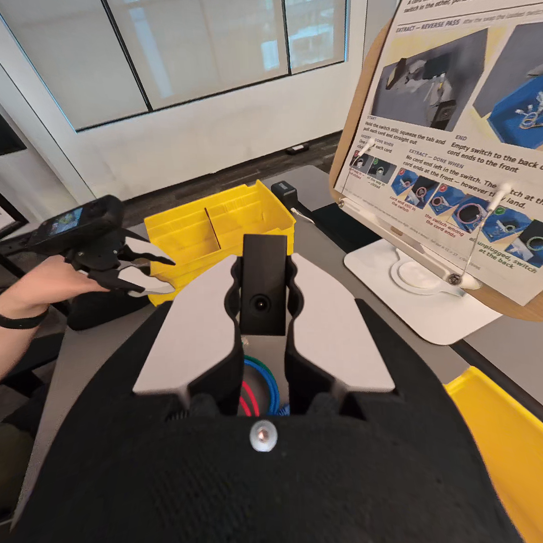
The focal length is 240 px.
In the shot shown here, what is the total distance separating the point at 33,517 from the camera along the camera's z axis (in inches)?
1.67

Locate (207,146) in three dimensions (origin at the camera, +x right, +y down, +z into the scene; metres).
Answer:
(-0.725, -1.401, 2.654)

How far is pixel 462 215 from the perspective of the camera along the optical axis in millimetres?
247

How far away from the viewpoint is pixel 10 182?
1.963 metres

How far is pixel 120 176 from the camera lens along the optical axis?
8.085 feet

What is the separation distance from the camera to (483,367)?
0.313m

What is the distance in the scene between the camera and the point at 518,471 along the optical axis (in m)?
0.213

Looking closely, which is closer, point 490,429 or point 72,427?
point 72,427

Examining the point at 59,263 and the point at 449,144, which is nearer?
the point at 449,144

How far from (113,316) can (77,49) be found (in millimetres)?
2694

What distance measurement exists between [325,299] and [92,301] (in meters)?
0.556

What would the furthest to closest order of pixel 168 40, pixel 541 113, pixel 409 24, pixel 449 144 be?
pixel 168 40, pixel 409 24, pixel 449 144, pixel 541 113

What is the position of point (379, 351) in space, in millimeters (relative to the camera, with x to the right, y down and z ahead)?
(33, 25, 74)

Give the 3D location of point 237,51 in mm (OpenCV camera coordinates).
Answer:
(-337, -2172, 2336)

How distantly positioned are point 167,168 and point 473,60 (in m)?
2.888

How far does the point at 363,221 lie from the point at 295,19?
3.204m

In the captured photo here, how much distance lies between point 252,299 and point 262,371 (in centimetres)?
23.6

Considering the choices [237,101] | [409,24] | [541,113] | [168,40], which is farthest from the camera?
[237,101]

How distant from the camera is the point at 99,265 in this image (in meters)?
0.311

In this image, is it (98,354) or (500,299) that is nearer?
(500,299)

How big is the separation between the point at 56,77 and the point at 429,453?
3.102 meters

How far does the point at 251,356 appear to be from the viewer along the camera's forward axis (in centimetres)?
37.1

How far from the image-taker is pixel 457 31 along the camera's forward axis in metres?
0.235
